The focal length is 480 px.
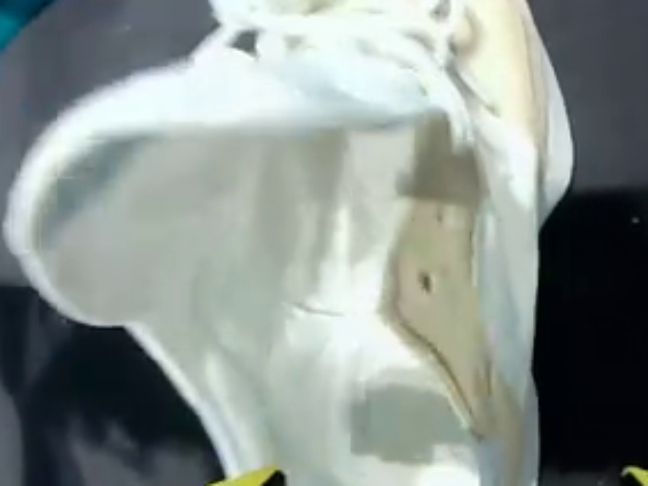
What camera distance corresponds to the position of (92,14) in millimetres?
332

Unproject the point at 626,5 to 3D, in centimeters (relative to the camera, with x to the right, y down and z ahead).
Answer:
(12.0, -10.8, 16.0)

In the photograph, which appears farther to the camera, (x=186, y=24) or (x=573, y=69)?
(x=186, y=24)

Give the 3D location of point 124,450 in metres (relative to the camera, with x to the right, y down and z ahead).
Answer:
(-0.144, 0.132, 0.290)

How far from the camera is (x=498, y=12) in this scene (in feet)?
0.440

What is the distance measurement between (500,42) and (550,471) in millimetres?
167

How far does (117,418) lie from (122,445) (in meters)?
0.020

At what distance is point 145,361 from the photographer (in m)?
0.275

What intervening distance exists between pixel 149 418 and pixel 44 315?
14.3cm

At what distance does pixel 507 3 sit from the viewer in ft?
0.443

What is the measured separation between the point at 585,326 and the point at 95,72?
35.5cm

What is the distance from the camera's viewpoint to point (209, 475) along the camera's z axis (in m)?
0.252

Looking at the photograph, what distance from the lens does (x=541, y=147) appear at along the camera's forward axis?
0.441 ft

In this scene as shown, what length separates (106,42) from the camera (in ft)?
1.034

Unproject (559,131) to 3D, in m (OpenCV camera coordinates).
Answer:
(0.087, -0.045, 0.165)

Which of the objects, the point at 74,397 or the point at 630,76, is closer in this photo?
the point at 630,76

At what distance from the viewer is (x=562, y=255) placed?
0.558 ft

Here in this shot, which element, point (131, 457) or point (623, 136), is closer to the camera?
point (623, 136)

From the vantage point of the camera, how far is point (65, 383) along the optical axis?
0.325 meters

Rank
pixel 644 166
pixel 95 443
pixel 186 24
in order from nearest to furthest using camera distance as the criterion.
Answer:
1. pixel 644 166
2. pixel 186 24
3. pixel 95 443

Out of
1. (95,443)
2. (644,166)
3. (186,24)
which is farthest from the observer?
(95,443)

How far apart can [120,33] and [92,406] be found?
25.9 centimetres

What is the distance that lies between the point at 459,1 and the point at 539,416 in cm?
15.7
